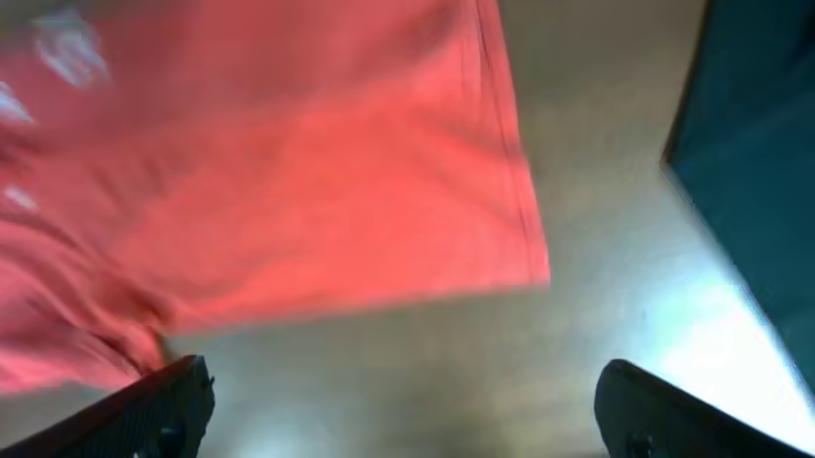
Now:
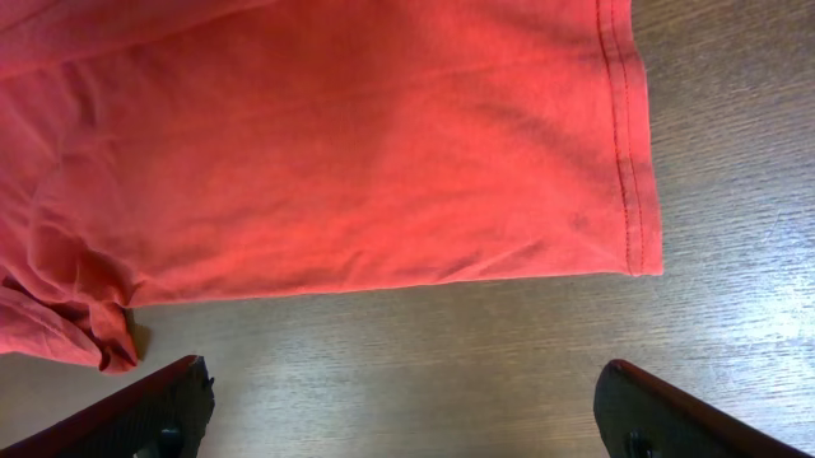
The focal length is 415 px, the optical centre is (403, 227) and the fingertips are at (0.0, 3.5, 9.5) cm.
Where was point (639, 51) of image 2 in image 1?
[524, 149]
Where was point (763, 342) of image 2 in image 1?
[614, 321]
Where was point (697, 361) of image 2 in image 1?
[580, 340]
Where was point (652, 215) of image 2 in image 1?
[541, 243]
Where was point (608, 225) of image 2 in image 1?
[517, 251]
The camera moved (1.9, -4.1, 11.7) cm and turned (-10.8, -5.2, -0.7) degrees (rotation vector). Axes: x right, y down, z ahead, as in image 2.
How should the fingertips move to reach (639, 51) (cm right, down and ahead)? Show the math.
In image 1: (524, 149)
Lens distortion: small
With the camera's turn undone = (524, 149) rotated by (10.8, 5.2, 0.7) degrees = (576, 62)
Disparity in x = 576 − 639 = -63 px
Pixels from centre = 576 − 403 = 173 px
Depth = (focal length × move right − pixels from centre × move ahead) ÷ disparity = (415 × 1.9 − 173 × 11.7) ÷ (-63) = (788.5 − 2024.1) ÷ (-63) = -1235.6 ÷ (-63) = 19.6 cm
Right of the camera ≈ 11.3 cm
Down from the camera ≈ -8.4 cm
Offset = (right, down, depth) − fingertips = (11.3, -8.4, 19.6) − (0.0, 3.5, 9.5) = (11.3, -11.9, 10.1) cm
Between the fingers? no
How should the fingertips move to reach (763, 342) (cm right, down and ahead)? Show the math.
In image 1: (614, 321)
Lens distortion: small
With the camera's turn undone = (614, 321) rotated by (10.8, 5.2, 0.7) degrees = (657, 247)
Disparity in x = 657 − 763 = -106 px
Pixels from centre = 657 − 403 = 254 px
Depth = (focal length × move right − pixels from centre × move ahead) ÷ disparity = (415 × 1.9 − 254 × 11.7) ÷ (-106) = (788.5 − 2971.8) ÷ (-106) = -2183.3 ÷ (-106) = 20.6 cm
Right of the camera ≈ 18.1 cm
Down from the camera ≈ 5.8 cm
Offset = (right, down, depth) − fingertips = (18.1, 5.8, 20.6) − (0.0, 3.5, 9.5) = (18.1, 2.3, 11.1) cm
Between the fingers? no
